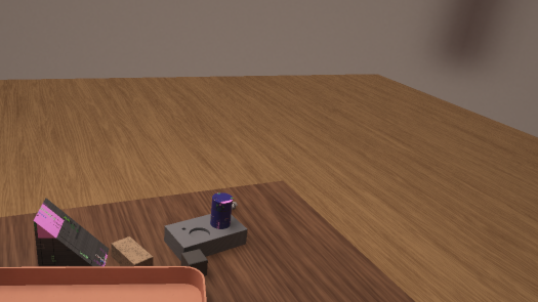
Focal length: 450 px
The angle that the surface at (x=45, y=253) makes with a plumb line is 0 deg.
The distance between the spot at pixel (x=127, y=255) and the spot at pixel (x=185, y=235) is 0.110 meters.
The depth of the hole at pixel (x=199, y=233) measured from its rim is 0.006 meters.
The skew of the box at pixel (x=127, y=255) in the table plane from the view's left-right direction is 43 deg.
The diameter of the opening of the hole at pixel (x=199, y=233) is 0.039 meters.
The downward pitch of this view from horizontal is 23 deg.
